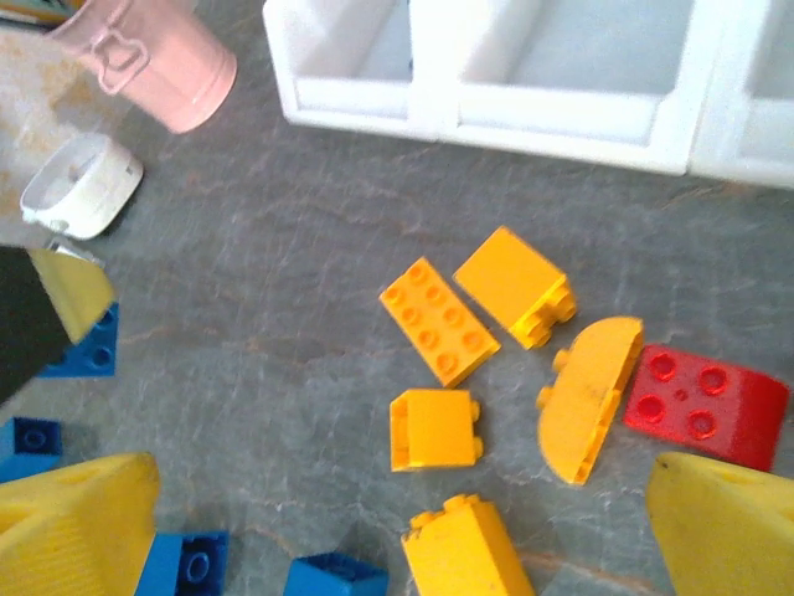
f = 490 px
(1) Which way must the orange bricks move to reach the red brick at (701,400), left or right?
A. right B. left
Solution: A.
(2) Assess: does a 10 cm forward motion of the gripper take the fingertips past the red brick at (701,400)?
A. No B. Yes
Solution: B.
